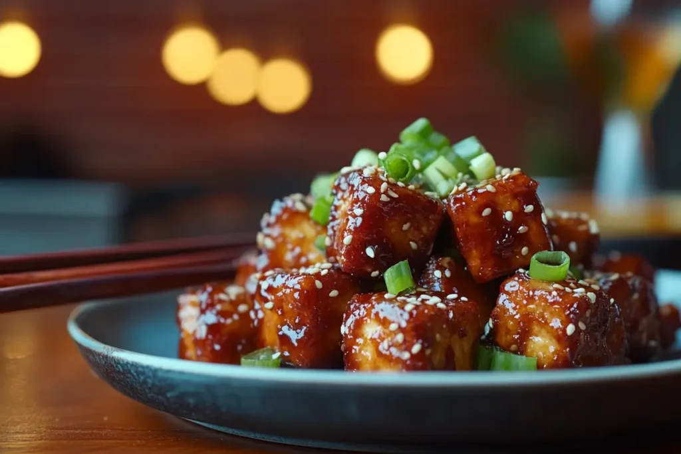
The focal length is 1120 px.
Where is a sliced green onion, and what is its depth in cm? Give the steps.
Position in the image: (503, 360)
Edges: (477, 357), (536, 365)
Span in pixels = sqrt((536 - 477)**2 + (365 - 357)**2) = 60 px
True span ~ 1.3 cm
Depth = focal length * true span / span in pixels = 1120 * 1.3 / 60 = 24.3 cm
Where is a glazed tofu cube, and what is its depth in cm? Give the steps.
Position in the image: (409, 332)
Edges: (342, 332), (479, 331)
Span in pixels = sqrt((479 - 342)**2 + (332 - 331)**2) = 137 px
True span ~ 2.9 cm
Depth = focal length * true span / span in pixels = 1120 * 2.9 / 137 = 23.7 cm
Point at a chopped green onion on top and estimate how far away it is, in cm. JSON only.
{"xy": [549, 265], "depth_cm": 25.6}
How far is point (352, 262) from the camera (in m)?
0.258
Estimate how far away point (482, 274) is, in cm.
26.1
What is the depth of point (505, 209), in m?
0.263
